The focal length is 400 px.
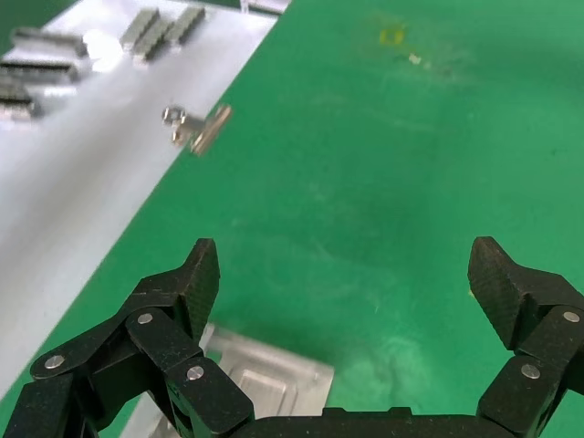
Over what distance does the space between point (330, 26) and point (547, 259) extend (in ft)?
1.29

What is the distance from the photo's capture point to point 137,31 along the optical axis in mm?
653

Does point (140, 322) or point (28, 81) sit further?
point (28, 81)

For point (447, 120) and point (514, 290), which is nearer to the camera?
point (514, 290)

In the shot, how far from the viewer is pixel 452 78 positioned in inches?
18.33

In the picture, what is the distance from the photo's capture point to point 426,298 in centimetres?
31.4

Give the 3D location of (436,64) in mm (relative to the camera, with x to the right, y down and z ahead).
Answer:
(179, -191, 481)

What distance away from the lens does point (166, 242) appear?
0.35 meters

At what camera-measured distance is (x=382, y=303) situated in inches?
12.37

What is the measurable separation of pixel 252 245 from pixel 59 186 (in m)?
0.26

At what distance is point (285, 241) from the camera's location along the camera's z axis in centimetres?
35.0

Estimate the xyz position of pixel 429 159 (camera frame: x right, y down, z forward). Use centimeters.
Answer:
(14.0, -6.1, 39.7)

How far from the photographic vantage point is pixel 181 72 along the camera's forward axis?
1.989 feet

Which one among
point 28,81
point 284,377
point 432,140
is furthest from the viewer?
point 28,81

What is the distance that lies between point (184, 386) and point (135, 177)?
418 mm

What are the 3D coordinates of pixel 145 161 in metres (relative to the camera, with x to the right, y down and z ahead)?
(-0.172, -0.067, 0.478)

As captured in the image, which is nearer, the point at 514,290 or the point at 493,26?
the point at 514,290

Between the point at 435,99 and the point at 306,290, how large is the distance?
276 millimetres

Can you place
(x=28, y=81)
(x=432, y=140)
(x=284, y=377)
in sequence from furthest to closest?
(x=28, y=81)
(x=432, y=140)
(x=284, y=377)

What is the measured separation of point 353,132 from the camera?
421mm

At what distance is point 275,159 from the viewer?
40.4 cm

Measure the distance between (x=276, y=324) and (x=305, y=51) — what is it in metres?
0.35

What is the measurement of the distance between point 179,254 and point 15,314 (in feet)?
0.53
